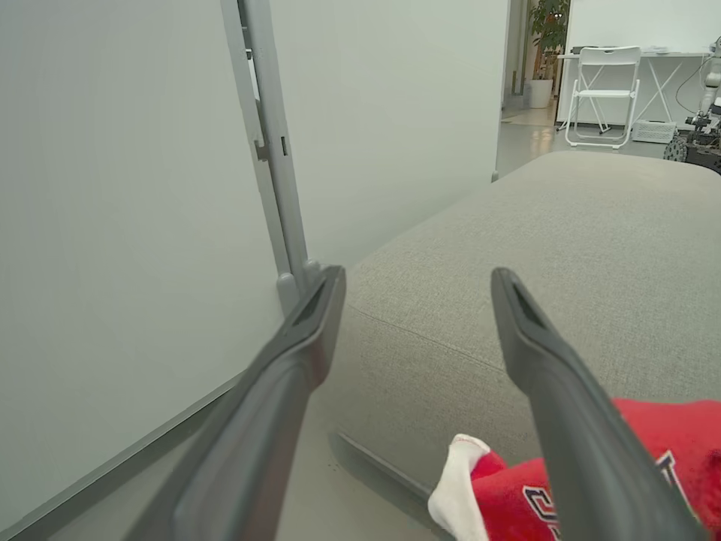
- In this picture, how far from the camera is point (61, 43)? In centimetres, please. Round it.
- Approx. 42 centimetres
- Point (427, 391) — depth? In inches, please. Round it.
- Approx. 15 inches
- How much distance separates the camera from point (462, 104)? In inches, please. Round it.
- Approx. 43 inches
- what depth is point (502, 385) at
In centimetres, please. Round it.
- Approx. 34 centimetres
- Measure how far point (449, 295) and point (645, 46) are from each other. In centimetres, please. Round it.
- Approx. 356 centimetres
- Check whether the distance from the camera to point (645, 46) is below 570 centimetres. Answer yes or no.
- Yes
